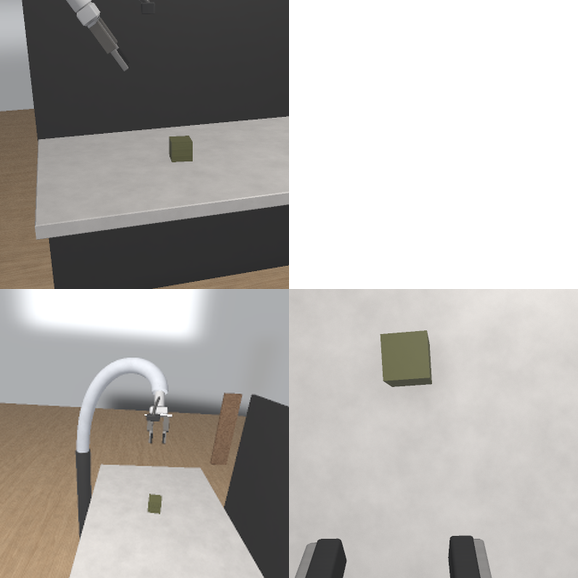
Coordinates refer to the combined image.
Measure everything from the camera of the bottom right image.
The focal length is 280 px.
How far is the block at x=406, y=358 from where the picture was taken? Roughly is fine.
about 12 in
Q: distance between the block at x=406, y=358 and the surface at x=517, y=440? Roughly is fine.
about 7 in
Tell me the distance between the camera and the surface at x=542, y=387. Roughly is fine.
about 14 in
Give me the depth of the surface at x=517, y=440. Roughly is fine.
about 14 in
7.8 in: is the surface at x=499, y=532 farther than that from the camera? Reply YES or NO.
YES
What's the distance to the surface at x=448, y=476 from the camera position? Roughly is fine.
about 14 in
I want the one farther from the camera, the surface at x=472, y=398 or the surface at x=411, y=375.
the surface at x=472, y=398
